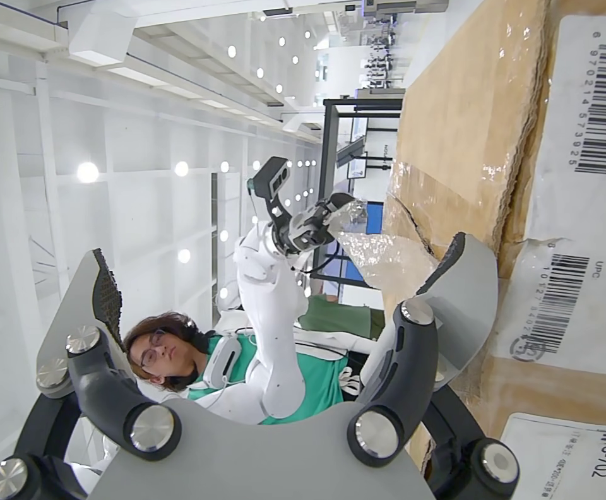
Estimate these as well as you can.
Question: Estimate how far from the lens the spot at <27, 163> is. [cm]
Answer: 279.4

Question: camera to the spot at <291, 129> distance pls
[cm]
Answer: 603.6

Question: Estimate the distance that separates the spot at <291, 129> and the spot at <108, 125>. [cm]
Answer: 347.5

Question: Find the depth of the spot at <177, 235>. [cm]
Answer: 454.0

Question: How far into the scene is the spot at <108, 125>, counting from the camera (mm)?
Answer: 3453

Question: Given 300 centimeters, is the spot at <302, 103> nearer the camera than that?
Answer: no

